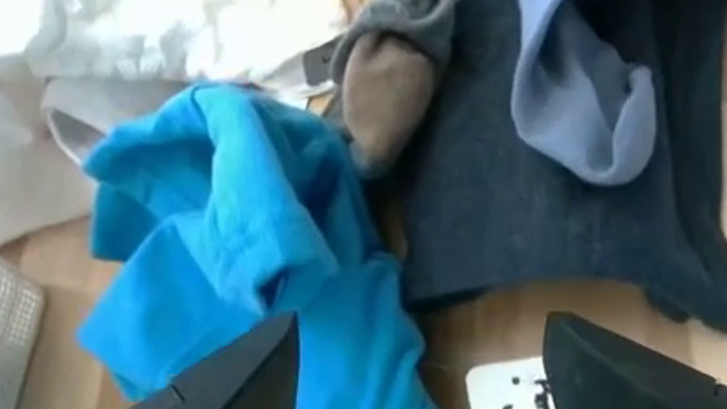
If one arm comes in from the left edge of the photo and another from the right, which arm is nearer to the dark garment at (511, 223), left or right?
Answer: Right
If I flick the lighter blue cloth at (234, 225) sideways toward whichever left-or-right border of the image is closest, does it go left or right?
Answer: Left
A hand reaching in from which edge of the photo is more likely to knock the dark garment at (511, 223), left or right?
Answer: Right
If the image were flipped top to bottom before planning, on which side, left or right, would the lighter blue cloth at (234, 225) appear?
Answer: Left
